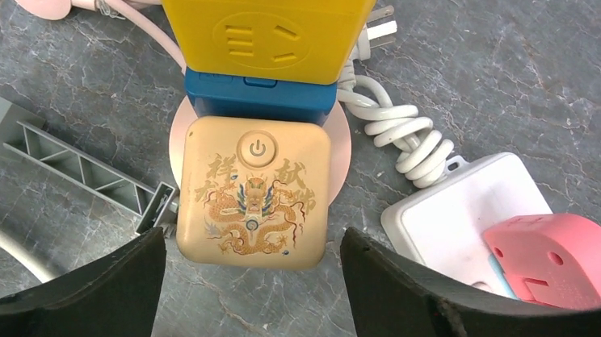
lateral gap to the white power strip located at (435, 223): right by 9.7 centimetres
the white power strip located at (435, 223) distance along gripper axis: 2.3 centimetres
